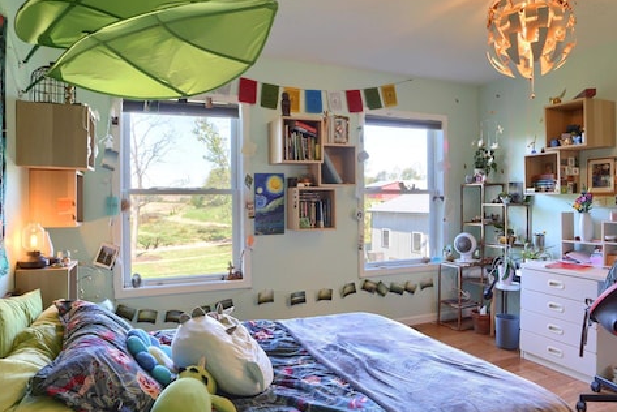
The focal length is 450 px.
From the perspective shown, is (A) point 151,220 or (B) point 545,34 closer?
(B) point 545,34

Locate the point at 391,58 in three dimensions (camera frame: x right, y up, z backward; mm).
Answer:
(688, 1217, -3660)

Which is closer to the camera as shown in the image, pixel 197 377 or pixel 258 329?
pixel 197 377

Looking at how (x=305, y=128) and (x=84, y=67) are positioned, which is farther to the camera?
(x=305, y=128)

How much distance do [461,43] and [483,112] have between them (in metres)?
1.40

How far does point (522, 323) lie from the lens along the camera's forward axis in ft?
11.5

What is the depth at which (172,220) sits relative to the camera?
11.5 feet

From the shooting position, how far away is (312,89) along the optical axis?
382 cm

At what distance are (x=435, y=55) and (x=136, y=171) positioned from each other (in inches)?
99.1

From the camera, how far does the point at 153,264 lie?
3.45 metres

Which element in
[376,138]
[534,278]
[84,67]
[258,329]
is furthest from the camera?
[376,138]

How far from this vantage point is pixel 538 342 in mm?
3375

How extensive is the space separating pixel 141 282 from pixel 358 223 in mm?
1879

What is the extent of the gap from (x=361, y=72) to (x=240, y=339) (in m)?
2.88

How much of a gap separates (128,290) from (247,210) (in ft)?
3.45

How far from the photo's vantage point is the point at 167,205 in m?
3.48

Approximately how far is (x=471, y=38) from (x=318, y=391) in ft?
8.86

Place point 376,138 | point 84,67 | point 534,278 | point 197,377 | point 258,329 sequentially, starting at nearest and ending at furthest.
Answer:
point 84,67 < point 197,377 < point 258,329 < point 534,278 < point 376,138

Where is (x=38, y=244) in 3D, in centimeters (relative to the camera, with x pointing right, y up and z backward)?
(-148, -21, -249)

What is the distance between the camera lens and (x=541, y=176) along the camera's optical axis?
3.85 metres

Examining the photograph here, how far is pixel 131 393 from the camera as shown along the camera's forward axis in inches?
55.4

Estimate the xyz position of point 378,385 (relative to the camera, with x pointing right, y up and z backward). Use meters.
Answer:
(0.27, -0.69, -1.74)

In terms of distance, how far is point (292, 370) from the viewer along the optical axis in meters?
1.91
